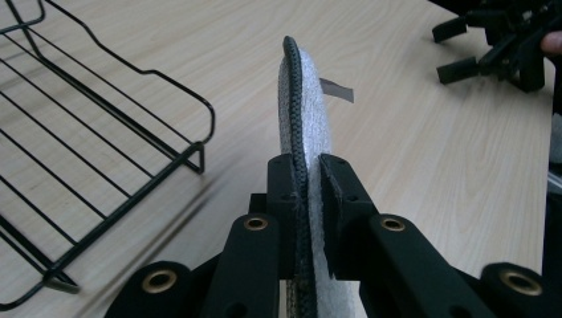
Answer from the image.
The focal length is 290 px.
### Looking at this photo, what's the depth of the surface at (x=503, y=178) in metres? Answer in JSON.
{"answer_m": 0.288}

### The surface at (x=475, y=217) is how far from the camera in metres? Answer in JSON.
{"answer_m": 0.254}

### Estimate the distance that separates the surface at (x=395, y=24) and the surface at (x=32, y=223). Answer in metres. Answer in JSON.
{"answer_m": 0.476}

